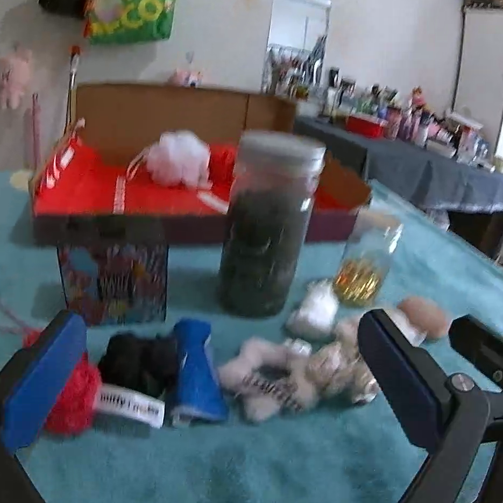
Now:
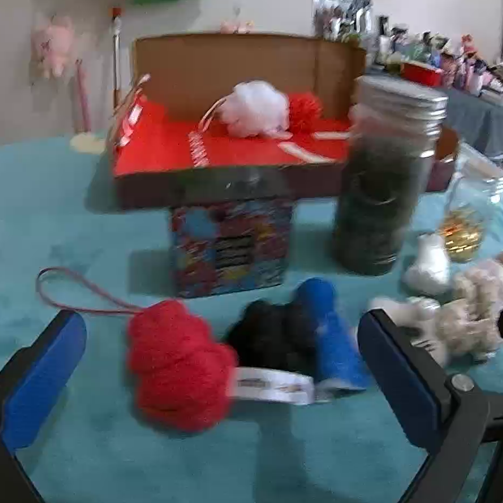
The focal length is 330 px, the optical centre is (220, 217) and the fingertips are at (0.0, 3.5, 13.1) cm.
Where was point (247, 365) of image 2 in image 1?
[111, 385]
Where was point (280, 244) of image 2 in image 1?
[158, 284]
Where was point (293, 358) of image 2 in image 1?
[152, 384]
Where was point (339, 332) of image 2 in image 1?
[203, 366]
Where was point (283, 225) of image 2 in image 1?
[159, 268]
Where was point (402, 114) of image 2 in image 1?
[280, 170]
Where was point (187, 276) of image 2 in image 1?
[75, 306]
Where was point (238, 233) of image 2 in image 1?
[117, 272]
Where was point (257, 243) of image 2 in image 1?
[136, 282]
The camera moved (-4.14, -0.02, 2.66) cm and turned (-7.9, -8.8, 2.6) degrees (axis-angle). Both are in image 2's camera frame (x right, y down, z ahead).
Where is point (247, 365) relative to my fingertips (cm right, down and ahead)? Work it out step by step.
Same point in image 1: (111, 385)
Lens distortion: too large to triangulate
Depth by eye: about 14.3 cm
Right of the camera: about 1.2 cm
Down from the camera: about 6.9 cm
From the fingertips = (right, down, depth) - fingertips = (1.2, 6.9, 14.3) - (0.0, 3.5, 13.1) = (1.2, 3.4, 1.2) cm
Between the fingers? no
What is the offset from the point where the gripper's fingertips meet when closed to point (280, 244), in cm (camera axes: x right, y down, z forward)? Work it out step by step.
Same point in image 1: (158, 284)
Lens distortion: small
Without the rotation = (158, 284) rotated by (7.9, 8.8, -2.6) degrees = (212, 238)
Parallax in x = 212 - 280 = -68 px
Pixels from centre = 212 - 220 = -8 px
Depth = (focal length * move right - pixels from centre * move ahead) / parallax = (330 * (-4.14) - (-8) * 2.66) / (-68) = (-1366.2 - (-21.28)) / (-68) = -1344.92 / (-68) = 19.8 cm
Right of the camera = (x - centre x) * depth / focal length = (280 - 220) * 19.8 / 330 = 3.6 cm
Down from the camera = (y - centre y) * depth / focal length = (244 - 217) * 19.8 / 330 = 1.6 cm
From the fingertips = (right, down, depth) - fingertips = (3.6, 1.6, 19.8) - (0.0, 3.5, 13.1) = (3.6, -1.9, 6.7) cm
Between the fingers? no
